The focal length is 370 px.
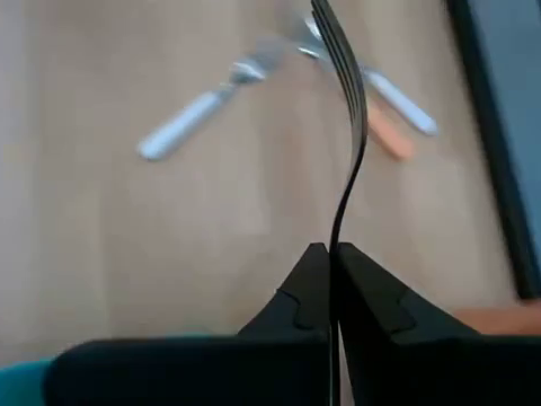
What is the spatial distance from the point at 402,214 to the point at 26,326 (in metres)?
0.333

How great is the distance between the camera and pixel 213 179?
0.330 metres

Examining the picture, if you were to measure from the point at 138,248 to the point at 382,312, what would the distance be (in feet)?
0.915

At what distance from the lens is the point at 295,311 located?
0.066m

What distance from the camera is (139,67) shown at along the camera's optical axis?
338mm

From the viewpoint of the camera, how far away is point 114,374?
3.7 centimetres

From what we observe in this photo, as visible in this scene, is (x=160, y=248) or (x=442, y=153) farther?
(x=442, y=153)

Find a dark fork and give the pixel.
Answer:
(358, 133)

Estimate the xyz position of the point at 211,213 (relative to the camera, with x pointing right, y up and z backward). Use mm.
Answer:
(-51, -9, -325)

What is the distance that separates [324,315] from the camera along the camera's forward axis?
0.214ft

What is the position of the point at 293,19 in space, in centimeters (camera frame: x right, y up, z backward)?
(2.4, 18.7, -37.0)

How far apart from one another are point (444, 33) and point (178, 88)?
297 mm

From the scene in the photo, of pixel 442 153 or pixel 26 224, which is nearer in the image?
pixel 26 224

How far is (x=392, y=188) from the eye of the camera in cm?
35.3

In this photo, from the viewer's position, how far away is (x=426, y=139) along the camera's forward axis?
368 millimetres

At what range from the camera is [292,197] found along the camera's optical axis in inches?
13.28

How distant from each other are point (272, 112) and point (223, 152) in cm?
6.2

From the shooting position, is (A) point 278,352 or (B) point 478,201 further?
(B) point 478,201
